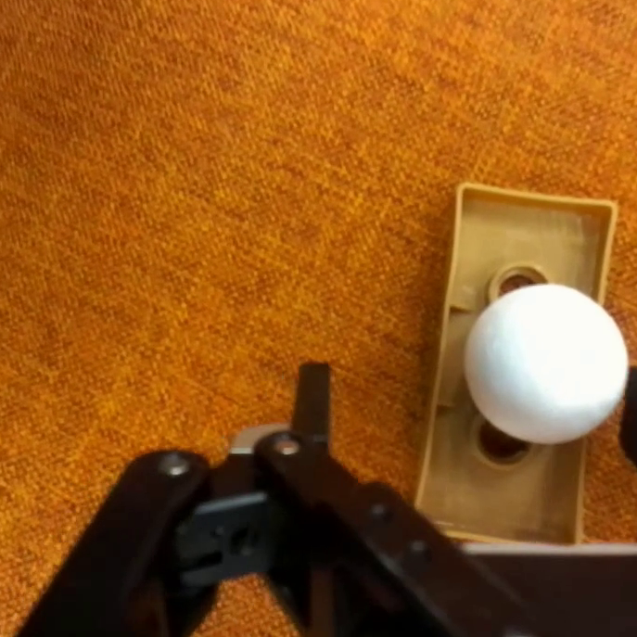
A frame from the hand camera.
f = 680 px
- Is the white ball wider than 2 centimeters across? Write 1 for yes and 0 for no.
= 1
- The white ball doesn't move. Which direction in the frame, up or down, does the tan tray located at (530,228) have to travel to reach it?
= down
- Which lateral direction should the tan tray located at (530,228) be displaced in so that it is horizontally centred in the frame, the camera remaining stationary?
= left
